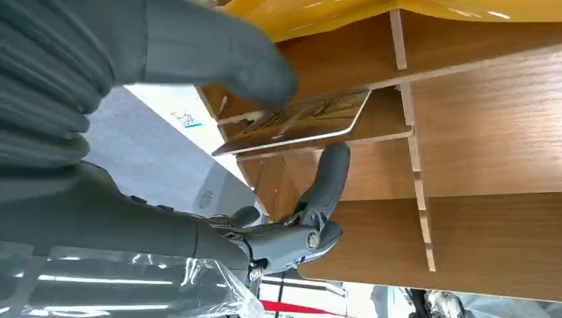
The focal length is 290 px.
Prompt: Work out how far the spot at (486, 48) is from the camera's viewpoint. Report lengths in m. A rough figure will do.
Response: ~0.10m

Prompt: Judging from the image, how far is the card at pixel (298, 122) from the spot at (486, 48)? Report lengths in m. A rough figure will do.
Response: ~0.07m

Prompt: Please tell me whether the spot at (114, 96) or the card at pixel (298, 122) is farther from the camera.
Response: the spot at (114, 96)

